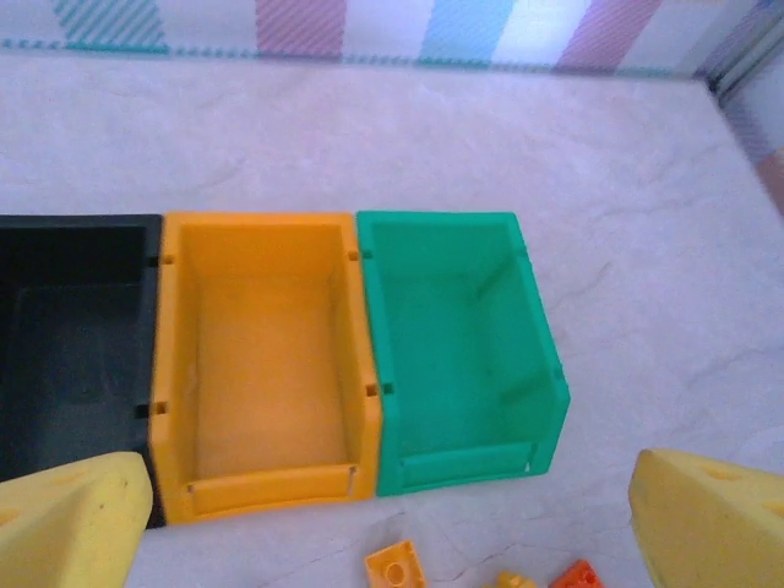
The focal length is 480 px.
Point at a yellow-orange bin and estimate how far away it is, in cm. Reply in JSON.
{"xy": [265, 413], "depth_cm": 33.2}
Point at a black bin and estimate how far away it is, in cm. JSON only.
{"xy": [77, 275], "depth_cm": 33.1}
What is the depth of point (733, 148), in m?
0.565
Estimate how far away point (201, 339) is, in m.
0.344
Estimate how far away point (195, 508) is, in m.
0.269
